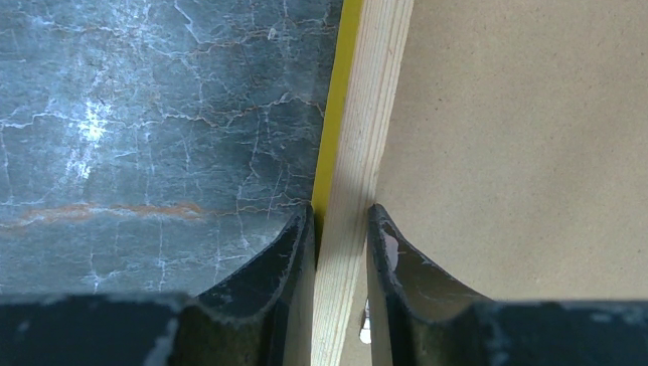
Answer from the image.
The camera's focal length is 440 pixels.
In this image, the depth of pixel <472, 74> is roughly one hundred forty-seven millimetres.
Pixel <626, 55> sits one hundred fifty-five millimetres from the camera.
Of pixel <390, 208> and pixel <23, 52>, the one sitting further away is pixel <390, 208>.
In camera coordinates, pixel <378, 226> has a depth of one hundred seventeen millimetres.
Pixel <608, 59> lies at roughly one hundred fifty-four millimetres from the camera.
